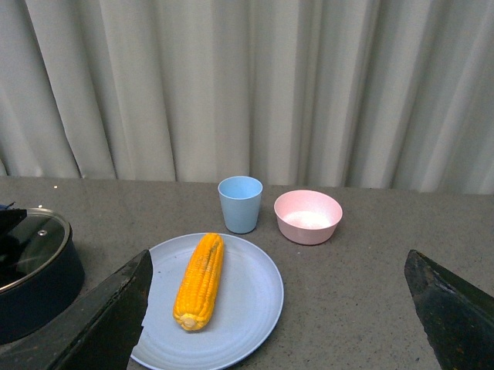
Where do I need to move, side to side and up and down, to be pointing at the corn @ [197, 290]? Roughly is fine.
The lateral and vertical move bringing the gripper in line with the corn @ [197, 290] is 7 cm left and 23 cm down.
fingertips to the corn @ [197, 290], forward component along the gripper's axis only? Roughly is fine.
Along where the gripper points, the separation between its tips and the corn @ [197, 290] is 19 cm.
